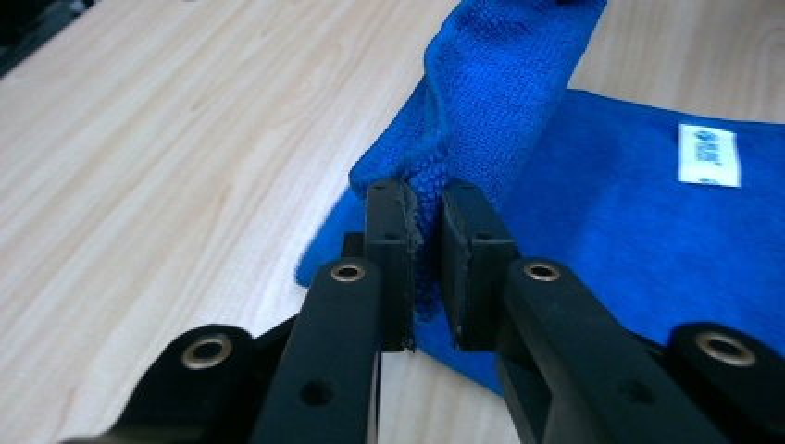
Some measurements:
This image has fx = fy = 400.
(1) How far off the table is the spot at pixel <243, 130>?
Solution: 0.000 metres.
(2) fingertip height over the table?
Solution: 0.072 metres.
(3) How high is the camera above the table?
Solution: 0.162 metres.
